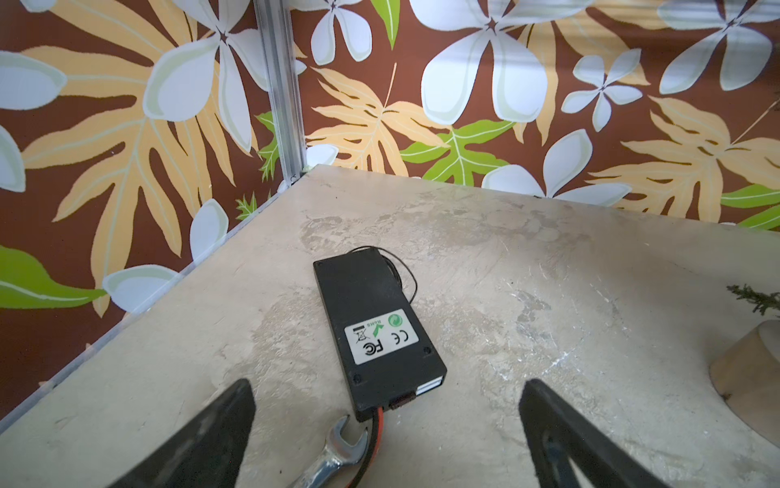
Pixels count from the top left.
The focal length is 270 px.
Input: Tool tip moves 8 inches along its heading. Still short of the white label at (x=383, y=336) afterwards? Write 1 for yes and 0 for no.
Output: 0
Input: Tool tip moves 4 inches along its heading. Still short of the black box at (x=367, y=297) afterwards? Write 1 for yes and 0 for no.
Output: 1
Input: Left or right of the gripper: the black box at (x=367, y=297)? Tell me briefly.
Output: Should be left.
